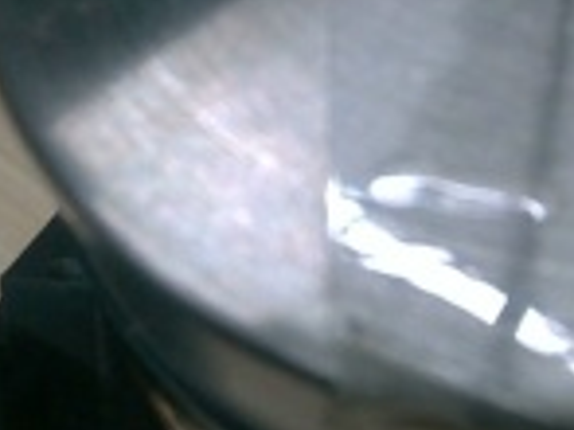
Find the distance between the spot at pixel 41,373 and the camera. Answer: The camera is 8 centimeters from the spot at pixel 41,373.
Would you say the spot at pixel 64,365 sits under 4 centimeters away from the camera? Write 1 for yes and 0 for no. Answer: 0
